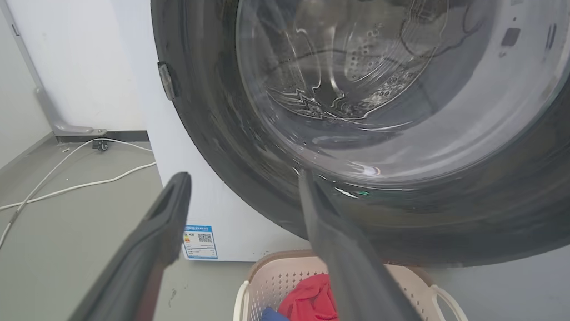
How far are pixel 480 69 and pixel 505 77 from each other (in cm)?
3.7

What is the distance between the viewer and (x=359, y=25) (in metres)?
0.37

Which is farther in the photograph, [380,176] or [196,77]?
[380,176]

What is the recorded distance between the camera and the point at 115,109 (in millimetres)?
1008

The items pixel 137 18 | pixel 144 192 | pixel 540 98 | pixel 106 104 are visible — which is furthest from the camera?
pixel 106 104

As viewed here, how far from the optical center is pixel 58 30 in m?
0.83

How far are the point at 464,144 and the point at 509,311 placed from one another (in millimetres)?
387

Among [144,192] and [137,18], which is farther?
[144,192]

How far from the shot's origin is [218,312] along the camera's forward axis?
53.2cm

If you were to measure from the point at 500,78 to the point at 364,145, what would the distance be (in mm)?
198

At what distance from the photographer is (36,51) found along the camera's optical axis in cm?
86.1

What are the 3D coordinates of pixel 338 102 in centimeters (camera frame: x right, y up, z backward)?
(8.1, 9.0, -43.8)

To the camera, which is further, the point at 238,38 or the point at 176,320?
the point at 176,320

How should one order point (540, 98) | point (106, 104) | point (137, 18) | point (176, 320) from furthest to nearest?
point (106, 104), point (176, 320), point (540, 98), point (137, 18)

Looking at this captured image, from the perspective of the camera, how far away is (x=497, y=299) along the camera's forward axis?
0.58 m

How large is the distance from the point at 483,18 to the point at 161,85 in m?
0.42

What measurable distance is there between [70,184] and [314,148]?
88.3 cm

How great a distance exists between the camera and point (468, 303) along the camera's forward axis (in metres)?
0.57

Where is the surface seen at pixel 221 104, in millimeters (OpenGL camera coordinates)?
(-85, 74, -357)

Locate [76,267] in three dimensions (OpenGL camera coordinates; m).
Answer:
(-0.505, -0.261, -0.603)

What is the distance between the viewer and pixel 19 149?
84.8 cm

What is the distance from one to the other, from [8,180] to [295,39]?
1072 mm

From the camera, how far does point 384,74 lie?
411 mm
